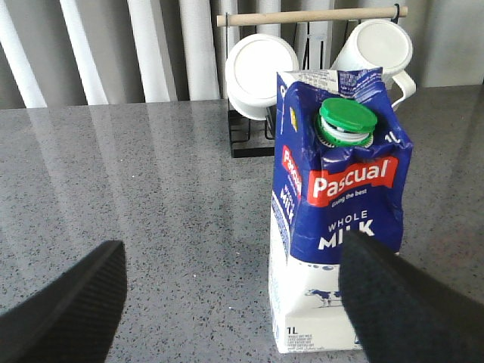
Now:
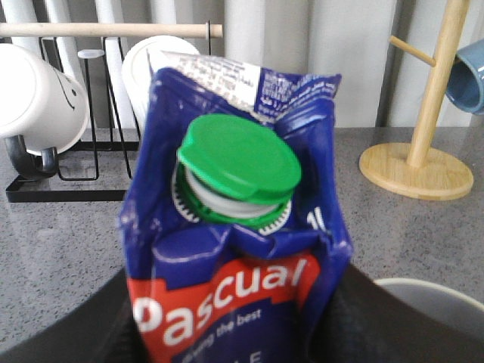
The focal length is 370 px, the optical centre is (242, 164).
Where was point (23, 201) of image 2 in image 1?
[244, 156]
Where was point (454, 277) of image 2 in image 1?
out of view
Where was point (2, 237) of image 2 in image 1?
[253, 182]
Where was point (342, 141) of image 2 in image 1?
[459, 96]
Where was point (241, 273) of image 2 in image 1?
moved
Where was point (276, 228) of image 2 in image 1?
moved
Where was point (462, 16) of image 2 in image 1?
out of view
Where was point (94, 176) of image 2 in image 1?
hidden
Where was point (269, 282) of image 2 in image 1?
moved
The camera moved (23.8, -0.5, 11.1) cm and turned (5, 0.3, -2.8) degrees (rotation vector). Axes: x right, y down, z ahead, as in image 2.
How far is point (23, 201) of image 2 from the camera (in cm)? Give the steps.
In image 1: (244, 156)
Lens distortion: small
Without the rotation = (244, 156) rotated by (-5, -0.3, 2.8) degrees = (242, 188)
Disparity in x = 242 - 23 = 219 px
Pixels from centre = 242 - 242 = 0 px
Depth = (focal length · move right - pixels from centre · move ahead) / disparity = (370 · 23.8 - 0 · 11.1) / 219 = (8806 - 0) / 219 = 8806 / 219 = 40.2 cm
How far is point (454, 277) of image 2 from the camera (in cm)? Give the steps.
In image 1: out of view, so can't triangulate
Estimated depth ≈ 32.3 cm
